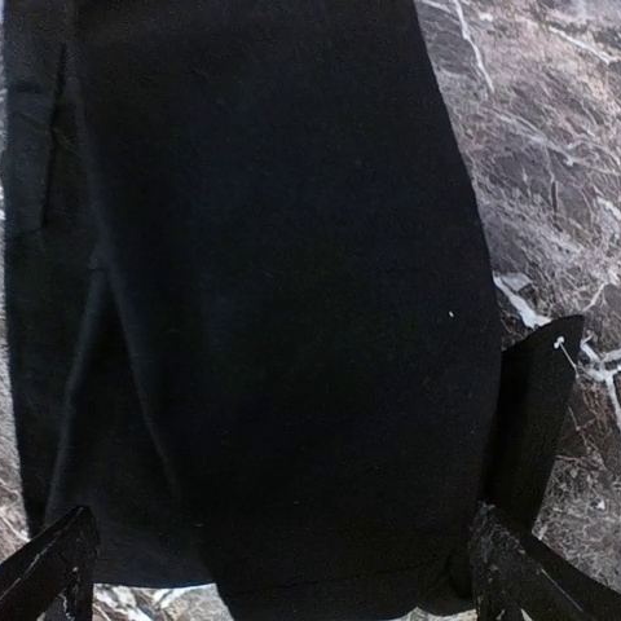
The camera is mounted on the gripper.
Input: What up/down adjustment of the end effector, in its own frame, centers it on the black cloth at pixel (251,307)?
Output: Up 2.1 centimeters
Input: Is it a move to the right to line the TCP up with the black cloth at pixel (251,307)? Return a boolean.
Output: False
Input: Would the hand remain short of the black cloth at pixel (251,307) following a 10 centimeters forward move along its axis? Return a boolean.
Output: False
